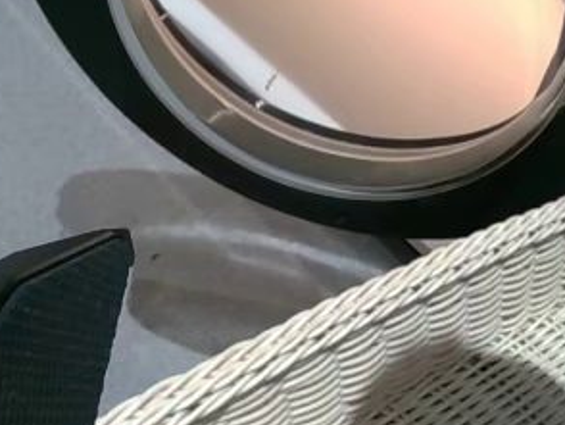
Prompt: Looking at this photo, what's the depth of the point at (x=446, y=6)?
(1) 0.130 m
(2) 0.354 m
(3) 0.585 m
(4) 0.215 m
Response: (2) 0.354 m

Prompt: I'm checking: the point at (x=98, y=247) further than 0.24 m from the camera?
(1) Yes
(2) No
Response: (2) No

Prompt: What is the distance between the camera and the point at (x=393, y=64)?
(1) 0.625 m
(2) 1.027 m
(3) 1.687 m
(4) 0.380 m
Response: (4) 0.380 m

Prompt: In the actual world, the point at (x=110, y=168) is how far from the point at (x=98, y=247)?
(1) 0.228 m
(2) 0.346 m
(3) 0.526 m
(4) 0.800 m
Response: (4) 0.800 m

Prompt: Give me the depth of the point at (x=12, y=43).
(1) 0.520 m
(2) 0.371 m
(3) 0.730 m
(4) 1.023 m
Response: (4) 1.023 m

